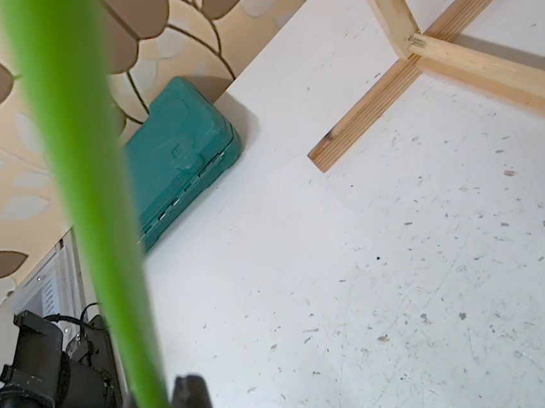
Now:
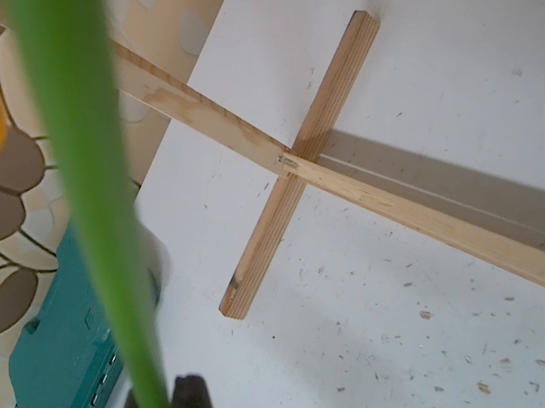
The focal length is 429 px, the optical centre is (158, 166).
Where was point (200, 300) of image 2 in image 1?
[283, 158]
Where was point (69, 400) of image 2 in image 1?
[140, 211]
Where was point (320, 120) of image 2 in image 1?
[453, 20]
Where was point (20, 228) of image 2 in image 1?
[128, 70]
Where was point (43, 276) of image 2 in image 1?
[131, 123]
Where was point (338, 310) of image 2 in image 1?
[424, 167]
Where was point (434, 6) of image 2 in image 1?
out of view
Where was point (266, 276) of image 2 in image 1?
[358, 142]
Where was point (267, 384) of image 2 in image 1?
[336, 218]
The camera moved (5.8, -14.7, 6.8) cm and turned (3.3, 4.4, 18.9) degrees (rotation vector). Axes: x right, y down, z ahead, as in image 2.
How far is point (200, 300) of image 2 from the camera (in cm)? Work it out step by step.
In image 1: (283, 158)
Lens distortion: small, but non-square pixels can throw off triangulation
Estimated depth ≈ 43.5 cm
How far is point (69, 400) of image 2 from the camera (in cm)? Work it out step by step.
In image 1: (140, 211)
Lens distortion: small, but non-square pixels can throw off triangulation
Estimated depth ≈ 47.8 cm
